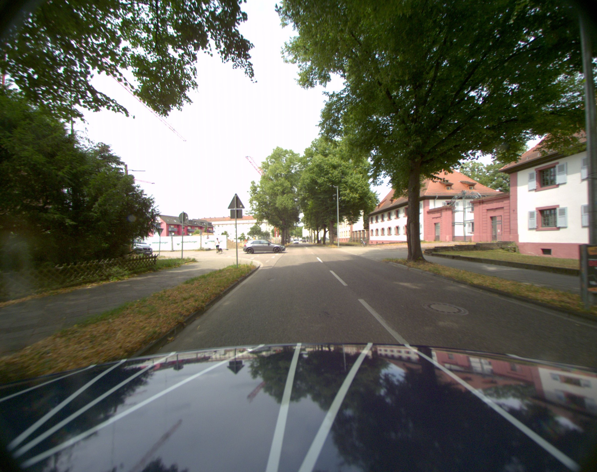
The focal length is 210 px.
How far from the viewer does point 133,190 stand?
849cm

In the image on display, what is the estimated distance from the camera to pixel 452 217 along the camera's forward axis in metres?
25.5

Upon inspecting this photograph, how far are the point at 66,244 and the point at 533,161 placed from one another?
1080 inches

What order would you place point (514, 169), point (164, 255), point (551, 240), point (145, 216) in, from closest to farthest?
point (145, 216) → point (551, 240) → point (514, 169) → point (164, 255)

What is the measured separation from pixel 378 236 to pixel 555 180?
32021 mm

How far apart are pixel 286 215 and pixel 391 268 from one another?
33.8m

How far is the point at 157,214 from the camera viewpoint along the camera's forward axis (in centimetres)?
992

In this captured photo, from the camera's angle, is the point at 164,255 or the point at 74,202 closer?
the point at 74,202

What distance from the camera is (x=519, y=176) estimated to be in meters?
17.0

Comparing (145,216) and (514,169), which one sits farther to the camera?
(514,169)

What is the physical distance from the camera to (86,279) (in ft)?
21.0

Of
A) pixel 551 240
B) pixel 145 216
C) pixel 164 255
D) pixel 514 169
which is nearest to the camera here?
pixel 145 216

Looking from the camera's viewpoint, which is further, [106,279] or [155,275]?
[155,275]

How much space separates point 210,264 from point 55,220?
709 centimetres

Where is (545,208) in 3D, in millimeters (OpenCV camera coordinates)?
(18082, -2168, 15415)

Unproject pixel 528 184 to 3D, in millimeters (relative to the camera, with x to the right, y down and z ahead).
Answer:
(17918, -4207, 16429)

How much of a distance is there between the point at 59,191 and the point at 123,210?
1.74 metres

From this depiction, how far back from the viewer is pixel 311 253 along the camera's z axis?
18216 millimetres

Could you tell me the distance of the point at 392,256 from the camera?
14.2m

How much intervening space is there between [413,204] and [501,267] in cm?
443

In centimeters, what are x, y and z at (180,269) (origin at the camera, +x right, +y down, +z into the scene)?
(-614, 157, 1079)

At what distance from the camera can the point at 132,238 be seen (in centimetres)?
968

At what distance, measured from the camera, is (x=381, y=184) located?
15.8 meters
